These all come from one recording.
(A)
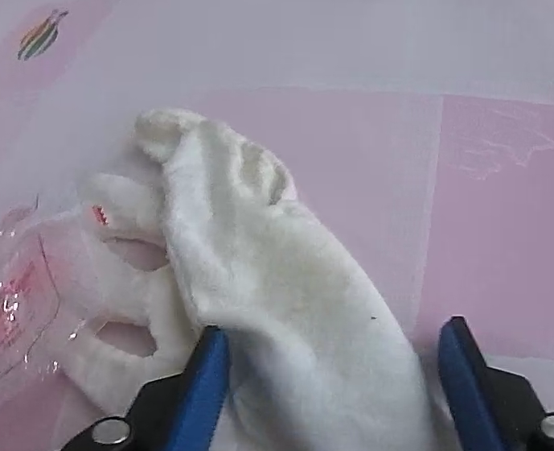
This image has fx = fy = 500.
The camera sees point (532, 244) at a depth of 0.13 metres.
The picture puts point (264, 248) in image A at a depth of 0.13 metres.
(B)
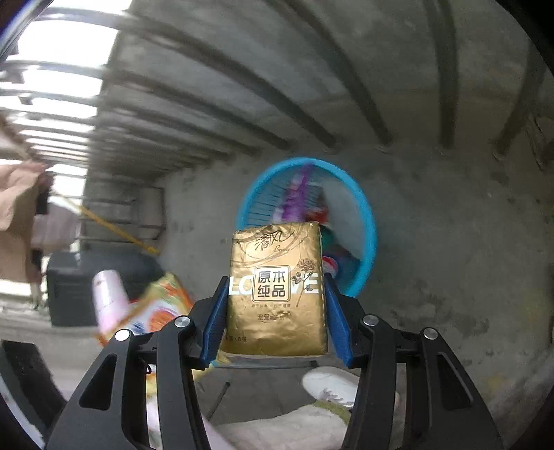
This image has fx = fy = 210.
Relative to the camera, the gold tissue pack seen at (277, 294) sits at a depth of 0.10 metres.
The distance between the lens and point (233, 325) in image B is 0.09 metres.
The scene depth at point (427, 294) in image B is 0.34 metres.
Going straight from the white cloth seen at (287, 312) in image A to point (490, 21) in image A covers 0.16 metres.
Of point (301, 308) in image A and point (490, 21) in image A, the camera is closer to point (301, 308) in image A.
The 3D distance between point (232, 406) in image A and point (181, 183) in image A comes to 0.07 metres.
